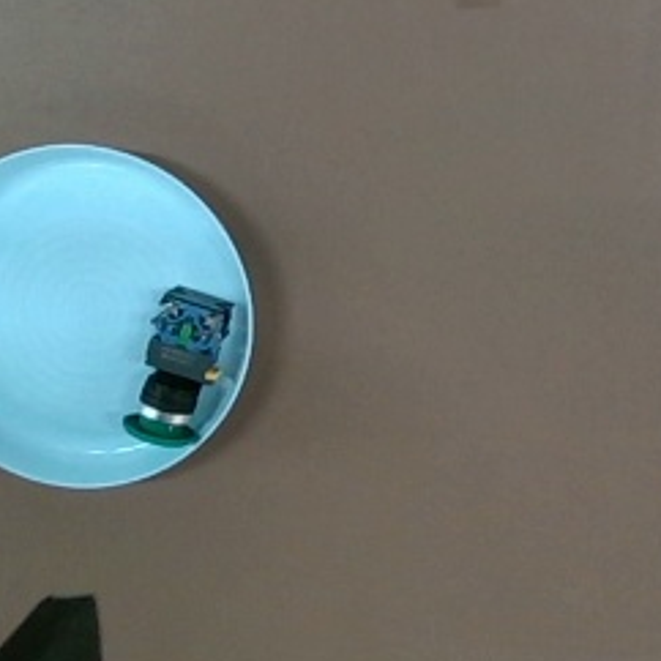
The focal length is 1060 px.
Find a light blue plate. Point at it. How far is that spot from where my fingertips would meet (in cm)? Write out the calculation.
Where the fingertips would meet: pixel (420, 608), depth ≈ 16.4 cm
Light blue plate: pixel (45, 263), depth ≈ 57.0 cm
Forward = object depth - fingertip depth = 57.0 - 16.4 = 40.6 cm
Right of the fingertips ≈ -22.8 cm
Down from the fingertips ≈ -3.2 cm
Distance = √(forward² + right² + down²) = √(40.6² + (-22.8)² + (-3.2)²) = 46.7 cm
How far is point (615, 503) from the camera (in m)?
0.588
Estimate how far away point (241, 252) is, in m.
0.573
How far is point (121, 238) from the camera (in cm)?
56.9
